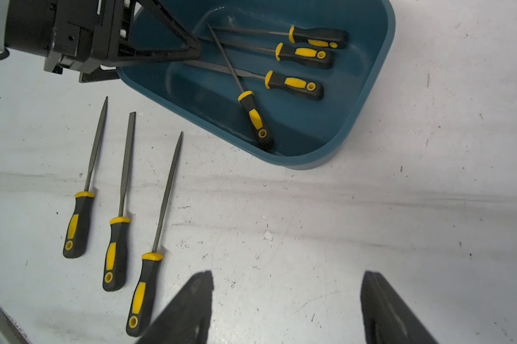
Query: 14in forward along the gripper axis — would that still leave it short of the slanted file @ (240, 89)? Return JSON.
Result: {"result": false}
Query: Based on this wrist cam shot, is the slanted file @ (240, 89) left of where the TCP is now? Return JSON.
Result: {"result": true}
